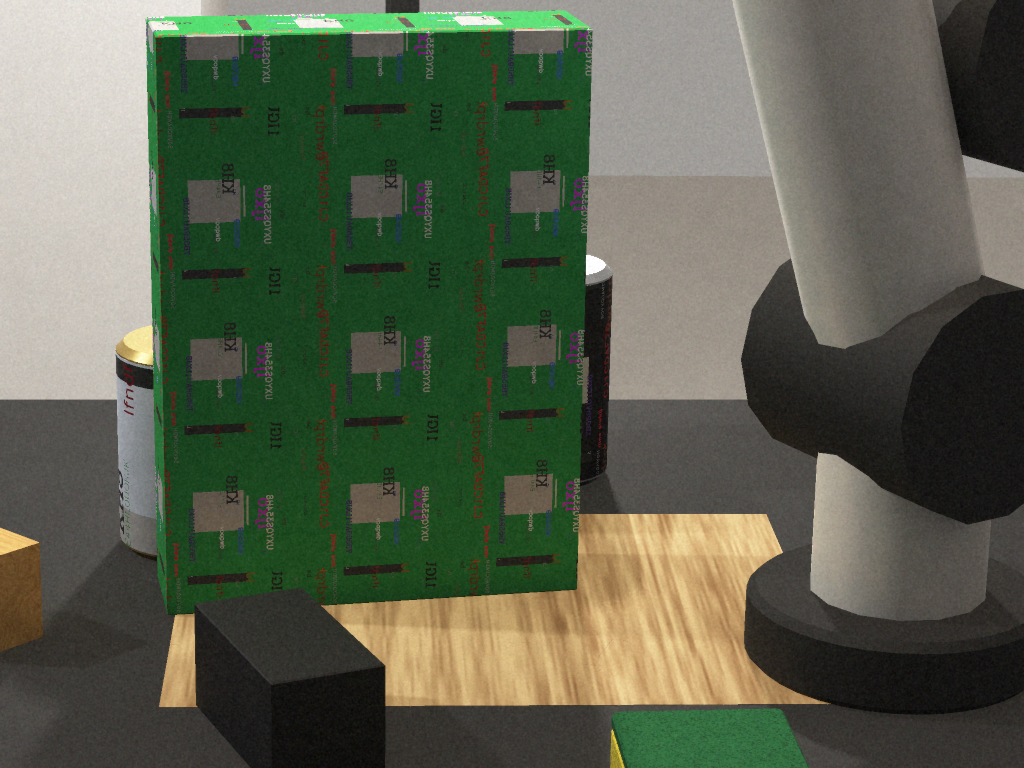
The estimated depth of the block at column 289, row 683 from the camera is 109 cm.
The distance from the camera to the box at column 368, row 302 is 126 cm.
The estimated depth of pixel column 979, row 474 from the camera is 117 cm.
